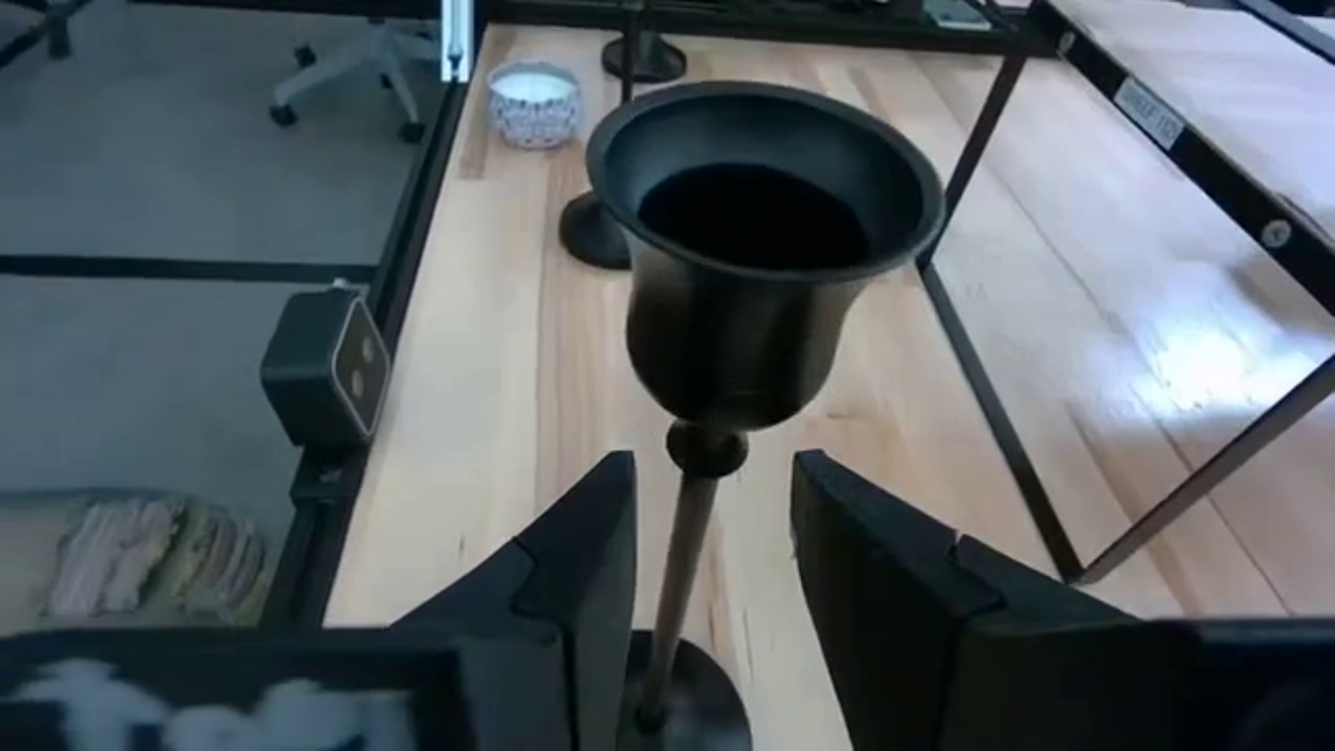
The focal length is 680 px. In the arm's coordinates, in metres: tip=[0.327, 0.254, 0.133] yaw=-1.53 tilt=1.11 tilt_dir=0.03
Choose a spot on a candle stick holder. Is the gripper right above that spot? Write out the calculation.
Candle stick holder: at (751, 272)
Spot straight below the gripper: (731, 492)
Offset right in the picture ≈ -0.004 m
Offset up in the picture ≈ -0.015 m, ignoring height (the point only appears above the landing spot because of the viewpoint)
Picture right, in the arm's axes = (cos(yaw), sin(yaw)) = (cos(-1.53), sin(-1.53)) = (0.041, -0.999)
Picture up, in the arm's axes = (-sin(yaw), cos(yaw)) = (0.999, 0.041)
Move = offset right × picture right + offset up × picture up = -0.004 × (0.041, -0.999) + (-0.015) × (0.999, 0.041) = (-0.015, 0.003) m
Target = tip + move = (0.327, 0.254) + (-0.015, 0.003) = (0.312, 0.257) m
Distance to move = √((-0.015)² + 0.003²) = 0.015 m
Lined up (within 0.02 m)? 0.015 < 0.02, so yes
